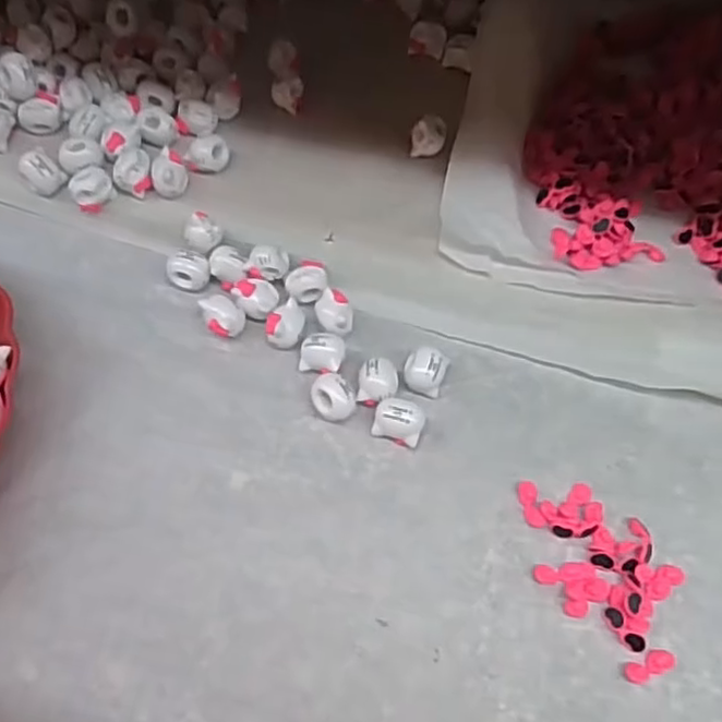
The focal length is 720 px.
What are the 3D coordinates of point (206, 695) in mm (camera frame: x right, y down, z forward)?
(-70, 152, 312)

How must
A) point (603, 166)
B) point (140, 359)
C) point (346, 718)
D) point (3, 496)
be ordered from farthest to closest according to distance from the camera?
1. point (603, 166)
2. point (140, 359)
3. point (3, 496)
4. point (346, 718)

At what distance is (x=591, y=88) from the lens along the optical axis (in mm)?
516

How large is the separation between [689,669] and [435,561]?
4.97 inches

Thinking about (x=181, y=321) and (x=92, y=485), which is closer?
(x=92, y=485)

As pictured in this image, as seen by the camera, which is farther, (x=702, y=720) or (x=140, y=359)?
(x=140, y=359)

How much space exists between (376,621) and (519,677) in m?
0.071

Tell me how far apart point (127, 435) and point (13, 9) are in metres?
0.303

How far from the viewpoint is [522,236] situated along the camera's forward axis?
442 millimetres

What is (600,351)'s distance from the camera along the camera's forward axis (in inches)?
16.70

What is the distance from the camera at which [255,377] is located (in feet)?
1.322

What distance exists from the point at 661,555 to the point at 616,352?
0.379ft

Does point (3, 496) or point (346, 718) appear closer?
point (346, 718)

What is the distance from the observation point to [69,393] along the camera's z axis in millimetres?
382

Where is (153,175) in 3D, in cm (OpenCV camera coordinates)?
(-12.6, -11.1, 43.9)

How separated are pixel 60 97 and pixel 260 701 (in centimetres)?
38.3

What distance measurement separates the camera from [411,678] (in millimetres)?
324

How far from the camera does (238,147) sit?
0.473 m

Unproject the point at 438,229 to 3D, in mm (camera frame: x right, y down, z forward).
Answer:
(45, -77, 445)

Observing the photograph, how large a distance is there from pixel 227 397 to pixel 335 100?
0.228 meters

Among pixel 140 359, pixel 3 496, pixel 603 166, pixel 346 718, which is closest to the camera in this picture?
pixel 346 718

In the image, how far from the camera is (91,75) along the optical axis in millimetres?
474

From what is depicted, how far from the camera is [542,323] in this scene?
0.428m
